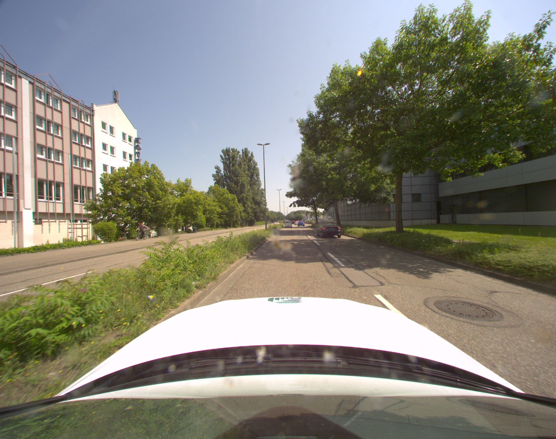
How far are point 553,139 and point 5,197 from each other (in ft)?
117

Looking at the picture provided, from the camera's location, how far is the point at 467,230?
643 inches

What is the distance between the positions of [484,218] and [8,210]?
44.3m

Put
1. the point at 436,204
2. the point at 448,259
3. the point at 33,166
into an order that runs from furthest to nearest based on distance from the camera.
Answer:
the point at 436,204 > the point at 33,166 > the point at 448,259

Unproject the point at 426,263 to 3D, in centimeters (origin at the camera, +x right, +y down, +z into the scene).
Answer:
(516, 159, 740)

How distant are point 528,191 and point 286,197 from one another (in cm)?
3709

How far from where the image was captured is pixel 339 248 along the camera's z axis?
11848 mm

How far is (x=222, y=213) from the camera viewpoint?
48873mm

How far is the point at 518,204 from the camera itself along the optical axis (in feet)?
57.2

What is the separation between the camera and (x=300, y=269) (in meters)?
6.75

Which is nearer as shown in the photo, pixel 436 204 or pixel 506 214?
pixel 506 214

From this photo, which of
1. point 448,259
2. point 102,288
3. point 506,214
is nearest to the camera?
point 102,288

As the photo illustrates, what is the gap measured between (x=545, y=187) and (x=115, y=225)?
3695 cm

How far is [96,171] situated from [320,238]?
30148mm

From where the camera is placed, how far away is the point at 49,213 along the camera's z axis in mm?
21814

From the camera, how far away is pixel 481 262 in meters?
5.94

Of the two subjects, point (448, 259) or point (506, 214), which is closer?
point (448, 259)

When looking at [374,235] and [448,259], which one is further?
[374,235]

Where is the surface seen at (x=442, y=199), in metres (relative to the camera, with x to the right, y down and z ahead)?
(20.08, -2.27, 25.99)

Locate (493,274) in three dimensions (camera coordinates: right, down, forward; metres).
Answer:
(5.53, 1.45, 5.43)

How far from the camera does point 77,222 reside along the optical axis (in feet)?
82.8

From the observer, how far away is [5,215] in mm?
18779

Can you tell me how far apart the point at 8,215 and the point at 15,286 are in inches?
842
